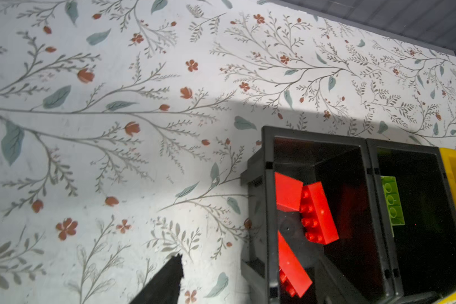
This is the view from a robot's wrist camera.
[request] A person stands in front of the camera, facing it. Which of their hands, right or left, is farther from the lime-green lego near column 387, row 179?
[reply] right
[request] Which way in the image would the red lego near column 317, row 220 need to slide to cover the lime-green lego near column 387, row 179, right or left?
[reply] right
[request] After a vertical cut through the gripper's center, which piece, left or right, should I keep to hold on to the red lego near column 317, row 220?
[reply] right
